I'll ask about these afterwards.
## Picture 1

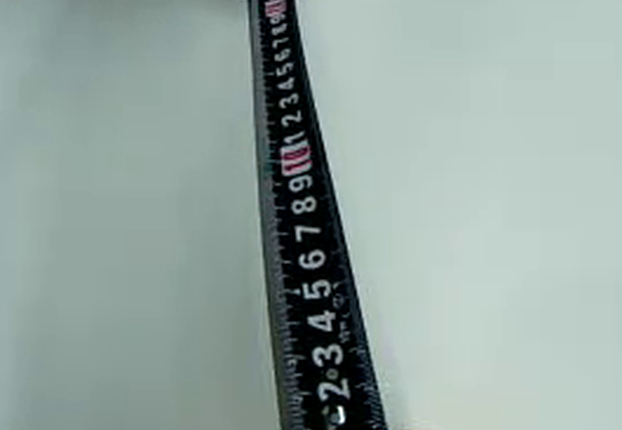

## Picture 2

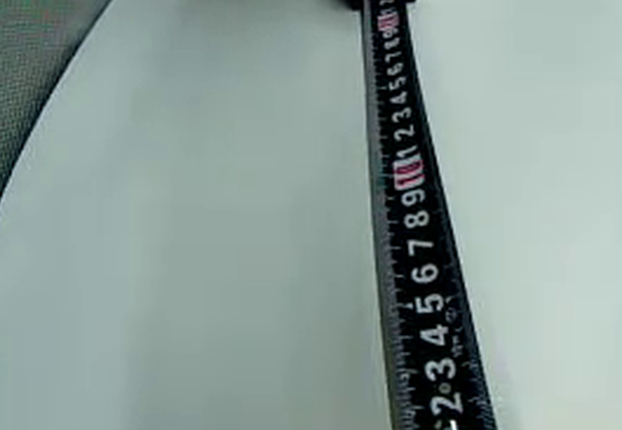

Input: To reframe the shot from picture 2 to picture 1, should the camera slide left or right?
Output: right
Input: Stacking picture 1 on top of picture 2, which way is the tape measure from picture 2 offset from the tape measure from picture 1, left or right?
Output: right
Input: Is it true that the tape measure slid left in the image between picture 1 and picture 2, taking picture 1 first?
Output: no
